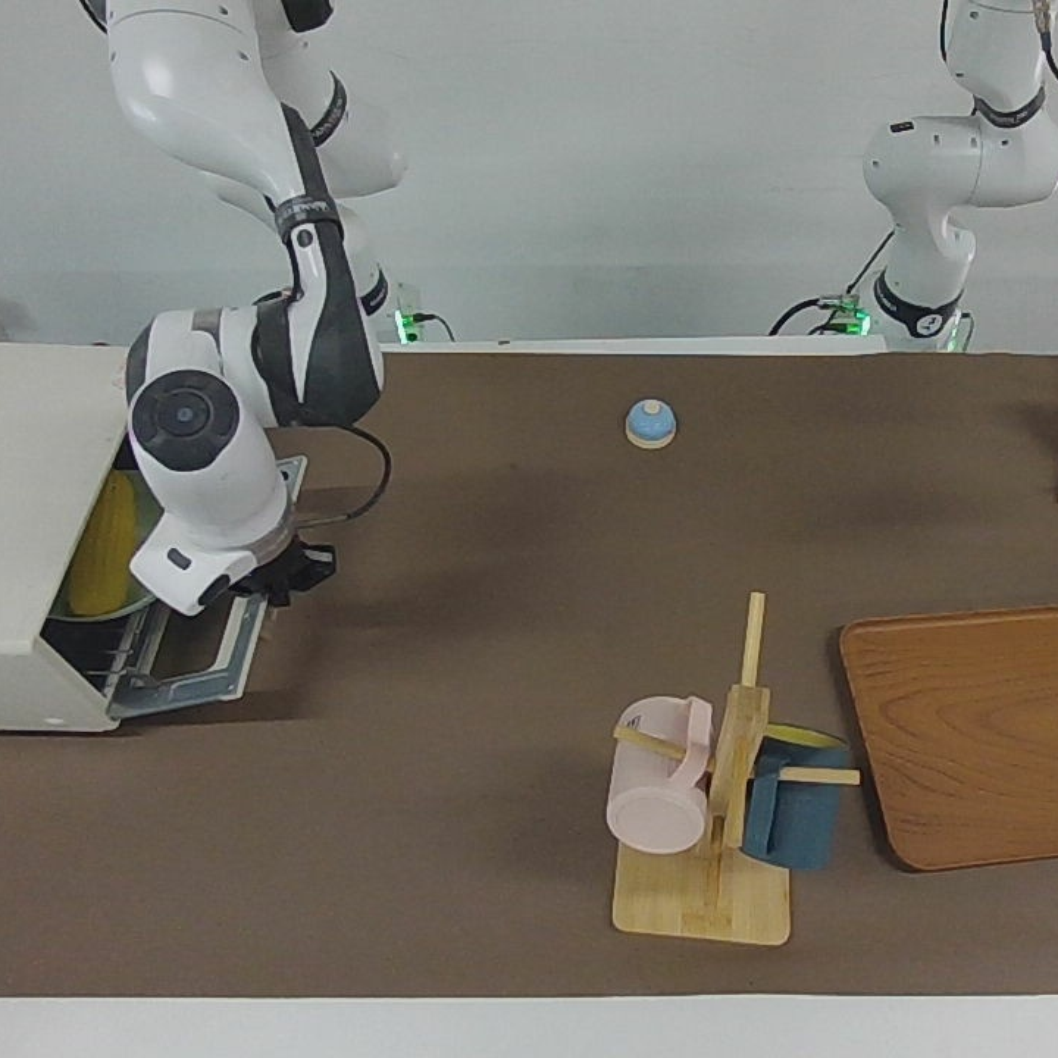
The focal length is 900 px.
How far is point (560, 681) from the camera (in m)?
0.96
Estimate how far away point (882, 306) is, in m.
1.34
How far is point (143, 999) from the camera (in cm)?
77.4
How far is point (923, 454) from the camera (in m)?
1.14
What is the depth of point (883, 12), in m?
1.49
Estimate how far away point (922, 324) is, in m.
1.30
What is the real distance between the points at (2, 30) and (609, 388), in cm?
118.2
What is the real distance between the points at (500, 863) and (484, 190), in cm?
131.2
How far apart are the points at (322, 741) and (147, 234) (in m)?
1.33
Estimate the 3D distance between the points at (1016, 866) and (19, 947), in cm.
90.3
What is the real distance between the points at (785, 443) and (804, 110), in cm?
80.0
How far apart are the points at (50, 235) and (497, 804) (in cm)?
157.8
